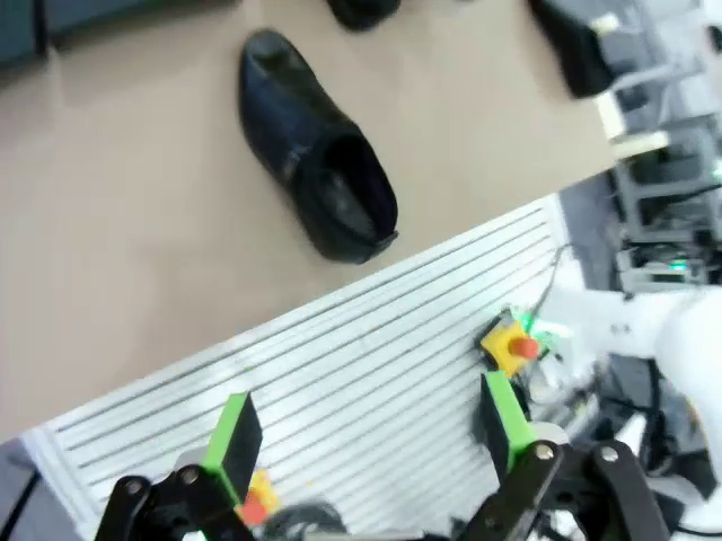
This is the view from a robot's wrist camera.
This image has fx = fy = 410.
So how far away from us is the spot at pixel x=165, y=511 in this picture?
92 mm

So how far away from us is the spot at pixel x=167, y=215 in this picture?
368 mm

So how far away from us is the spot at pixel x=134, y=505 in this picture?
87 mm

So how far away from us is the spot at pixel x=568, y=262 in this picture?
826 mm

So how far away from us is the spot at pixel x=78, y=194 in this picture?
326 mm

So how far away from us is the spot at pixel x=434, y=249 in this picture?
674 mm

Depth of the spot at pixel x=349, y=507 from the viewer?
613 mm

